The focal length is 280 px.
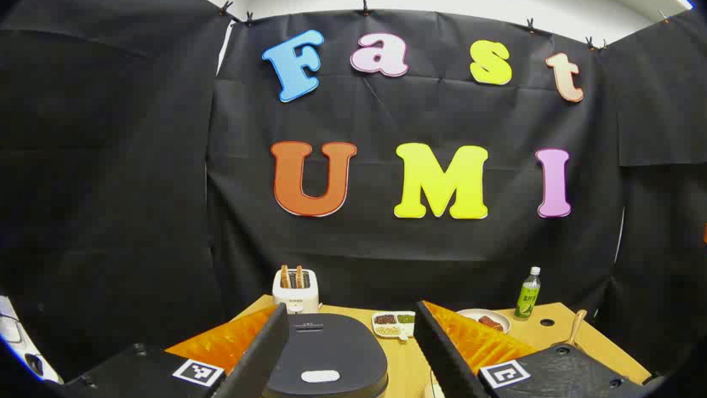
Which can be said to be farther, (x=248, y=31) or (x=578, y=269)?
(x=248, y=31)

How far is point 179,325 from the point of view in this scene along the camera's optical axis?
79.7 cm

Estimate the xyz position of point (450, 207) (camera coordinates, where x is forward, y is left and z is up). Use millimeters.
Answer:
(935, -350, -36)

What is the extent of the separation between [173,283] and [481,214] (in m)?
1.193

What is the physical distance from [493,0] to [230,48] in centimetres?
136.1

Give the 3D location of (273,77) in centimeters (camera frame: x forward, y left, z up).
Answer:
(99.4, 33.9, 57.0)

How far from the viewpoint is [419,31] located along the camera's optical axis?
3.041 ft

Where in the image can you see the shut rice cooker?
[325,380]

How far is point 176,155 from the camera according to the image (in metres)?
0.831

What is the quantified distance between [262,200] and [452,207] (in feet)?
2.310

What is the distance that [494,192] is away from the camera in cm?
91.9

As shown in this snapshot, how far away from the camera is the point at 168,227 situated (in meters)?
0.806

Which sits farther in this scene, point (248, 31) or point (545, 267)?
point (248, 31)

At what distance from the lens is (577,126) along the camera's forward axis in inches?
32.49

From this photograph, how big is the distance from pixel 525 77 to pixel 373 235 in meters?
0.994

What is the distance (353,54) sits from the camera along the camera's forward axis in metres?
0.956

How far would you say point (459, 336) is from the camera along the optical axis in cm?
10.2
